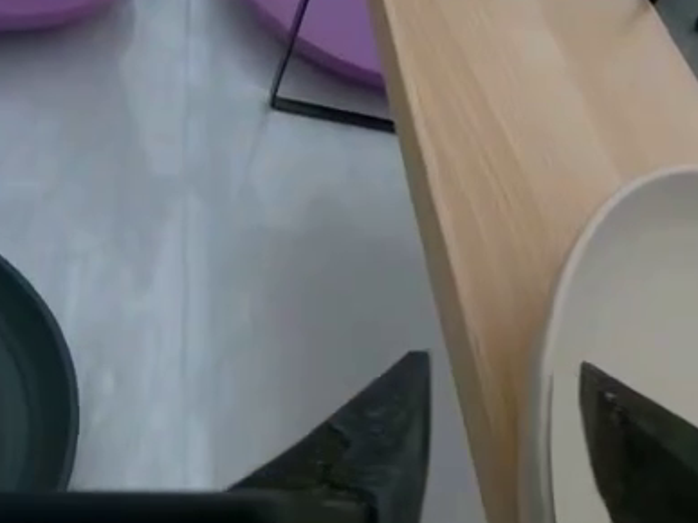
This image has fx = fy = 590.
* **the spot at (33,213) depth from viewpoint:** 288 mm
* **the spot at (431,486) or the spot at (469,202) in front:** the spot at (469,202)
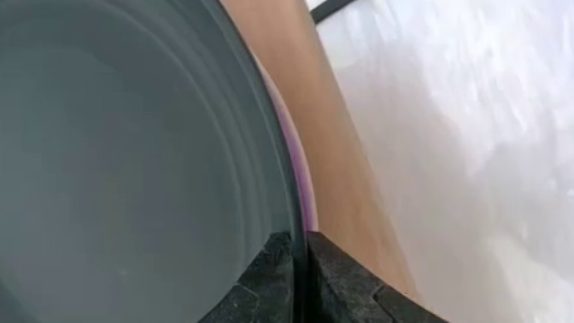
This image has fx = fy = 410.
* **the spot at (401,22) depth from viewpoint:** 271 mm
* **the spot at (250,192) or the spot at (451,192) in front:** the spot at (250,192)
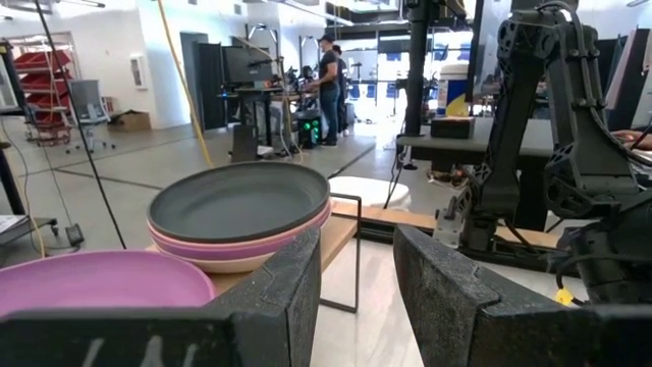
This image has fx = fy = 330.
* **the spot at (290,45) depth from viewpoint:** 5052 mm
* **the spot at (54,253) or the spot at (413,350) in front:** the spot at (413,350)
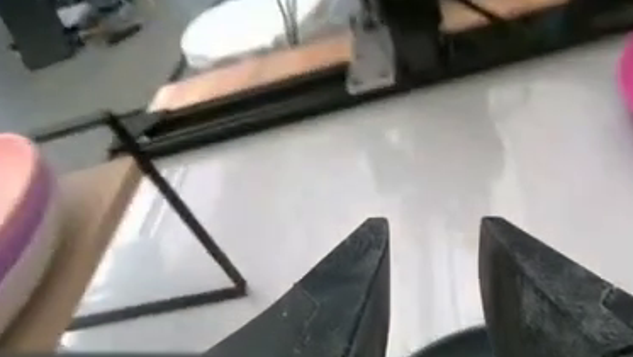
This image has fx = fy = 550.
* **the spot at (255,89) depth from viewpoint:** 648 mm
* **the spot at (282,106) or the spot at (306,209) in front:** the spot at (306,209)
